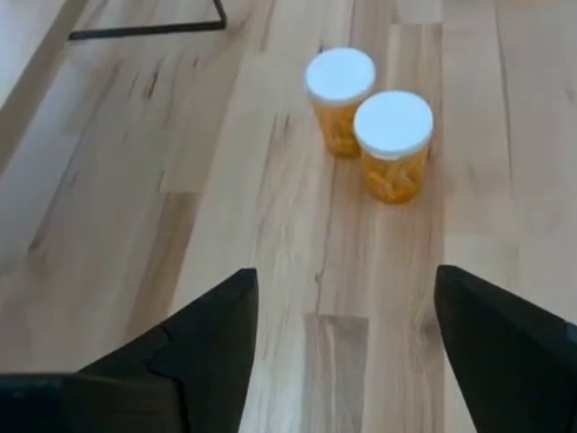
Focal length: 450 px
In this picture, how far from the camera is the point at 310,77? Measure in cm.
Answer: 28
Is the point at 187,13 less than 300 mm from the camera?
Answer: No
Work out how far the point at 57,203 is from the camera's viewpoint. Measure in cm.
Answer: 37
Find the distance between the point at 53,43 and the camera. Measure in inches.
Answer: 9
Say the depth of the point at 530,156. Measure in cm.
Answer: 30
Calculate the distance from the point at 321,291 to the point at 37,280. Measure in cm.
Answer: 21
